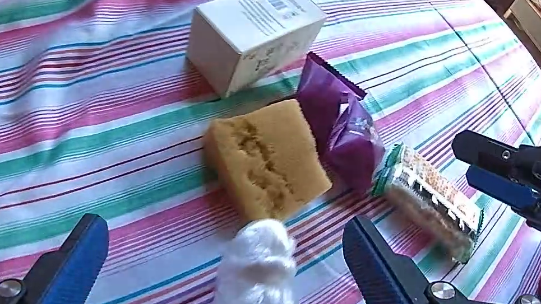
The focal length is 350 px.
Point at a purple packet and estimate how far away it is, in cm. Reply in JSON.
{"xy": [356, 151], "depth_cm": 21.6}
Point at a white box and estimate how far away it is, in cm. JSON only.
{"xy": [244, 34], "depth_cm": 22.3}
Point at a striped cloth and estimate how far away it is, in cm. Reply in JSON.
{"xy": [29, 93], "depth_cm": 21.0}
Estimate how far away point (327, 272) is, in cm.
19.9
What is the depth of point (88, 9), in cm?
25.2
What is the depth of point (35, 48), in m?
0.234
